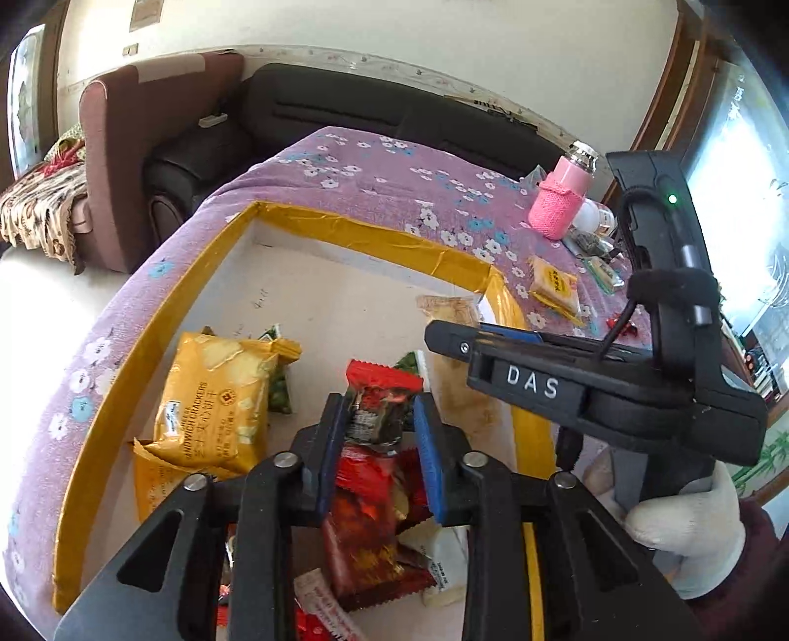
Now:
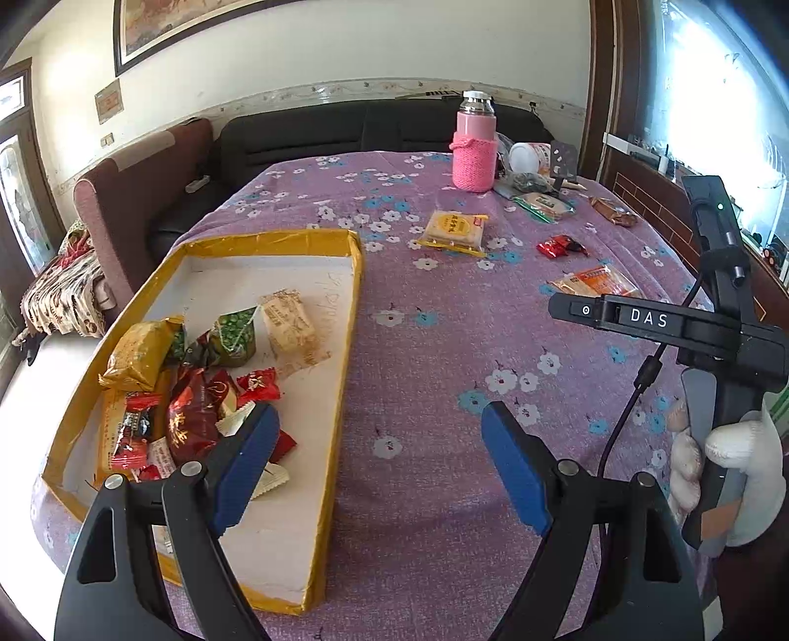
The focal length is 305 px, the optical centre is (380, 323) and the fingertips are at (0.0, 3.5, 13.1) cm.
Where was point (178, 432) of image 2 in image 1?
[355, 562]
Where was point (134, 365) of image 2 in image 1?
[235, 446]
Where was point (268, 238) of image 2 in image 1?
[390, 238]
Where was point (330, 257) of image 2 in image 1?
[457, 286]
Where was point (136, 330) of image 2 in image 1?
[214, 359]
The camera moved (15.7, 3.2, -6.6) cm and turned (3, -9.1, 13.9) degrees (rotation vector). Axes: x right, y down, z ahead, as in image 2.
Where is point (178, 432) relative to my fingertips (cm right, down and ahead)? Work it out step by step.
Same point in image 1: (355, 562)
Lens distortion: too large to triangulate
Estimated depth ≈ 15.2 cm
Right of the camera ≈ -12.7 cm
Down from the camera ≈ 6.8 cm
From the fingertips = (right, down, depth) − fingertips = (-12.7, 6.8, 15.2) − (0.0, 3.5, 13.1) = (-12.7, 3.3, 2.1) cm
Between the fingers? no
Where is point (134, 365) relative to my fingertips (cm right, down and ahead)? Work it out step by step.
Same point in image 1: (235, 446)
Lens distortion: too large to triangulate
Estimated depth ≈ 16.7 cm
Right of the camera ≈ -17.9 cm
Down from the camera ≈ 3.0 cm
From the fingertips = (right, down, depth) − fingertips = (-17.9, 3.0, 16.7) − (0.0, 3.5, 13.1) = (-17.9, -0.5, 3.6) cm
Between the fingers? no
